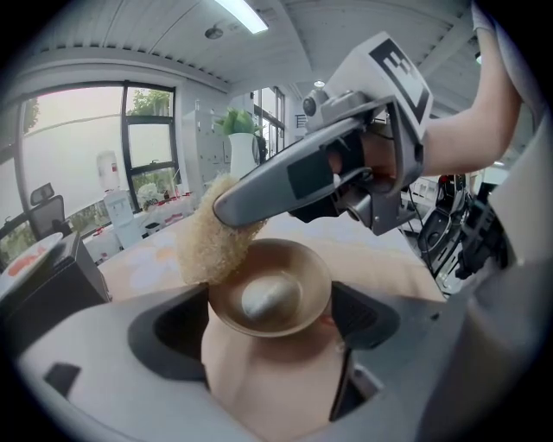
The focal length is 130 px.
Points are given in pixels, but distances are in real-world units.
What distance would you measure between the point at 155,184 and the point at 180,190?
1.551ft

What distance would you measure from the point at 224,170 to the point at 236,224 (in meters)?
2.661

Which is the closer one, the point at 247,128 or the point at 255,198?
the point at 255,198

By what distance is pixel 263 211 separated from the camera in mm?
94

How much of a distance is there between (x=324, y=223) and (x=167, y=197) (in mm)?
2653

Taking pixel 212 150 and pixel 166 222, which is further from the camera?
pixel 212 150

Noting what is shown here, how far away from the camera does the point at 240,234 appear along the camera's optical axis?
111 mm

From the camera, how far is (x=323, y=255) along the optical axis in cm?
21.1

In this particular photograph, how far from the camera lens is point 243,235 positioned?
0.112m

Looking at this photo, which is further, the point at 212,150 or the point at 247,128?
the point at 212,150

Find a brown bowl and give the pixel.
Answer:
(275, 298)

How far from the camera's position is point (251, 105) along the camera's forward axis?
10.537 ft

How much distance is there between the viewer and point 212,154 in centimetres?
205.1

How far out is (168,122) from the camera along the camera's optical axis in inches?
64.70

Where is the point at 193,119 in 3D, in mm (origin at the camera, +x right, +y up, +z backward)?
(-1268, 1596, -1550)

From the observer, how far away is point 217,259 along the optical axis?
0.344 ft

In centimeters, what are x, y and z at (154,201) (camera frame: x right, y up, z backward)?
(-197.8, 30.9, -168.1)

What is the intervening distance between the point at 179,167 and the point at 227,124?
258.4 cm
